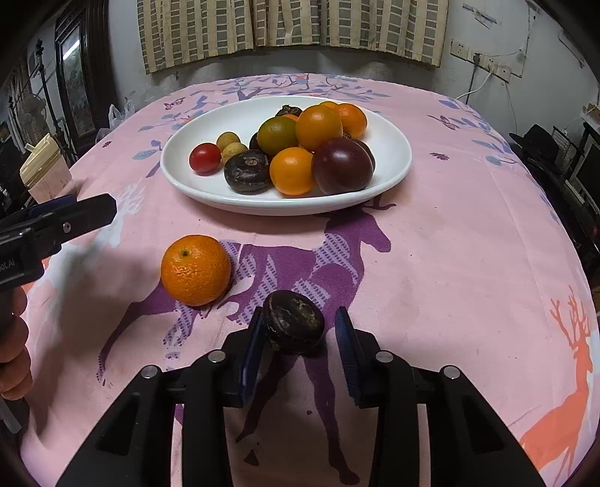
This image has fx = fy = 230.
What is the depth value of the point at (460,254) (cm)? I'd estimate 14.9 centimetres.
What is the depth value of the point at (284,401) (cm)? 10.1 centimetres or so.
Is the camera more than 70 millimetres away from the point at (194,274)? Yep
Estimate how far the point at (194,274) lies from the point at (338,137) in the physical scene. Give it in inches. It's about 4.9 inches.
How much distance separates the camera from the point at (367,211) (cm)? 17.6 centimetres, roughly.
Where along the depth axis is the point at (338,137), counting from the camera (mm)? That's 141 millimetres.
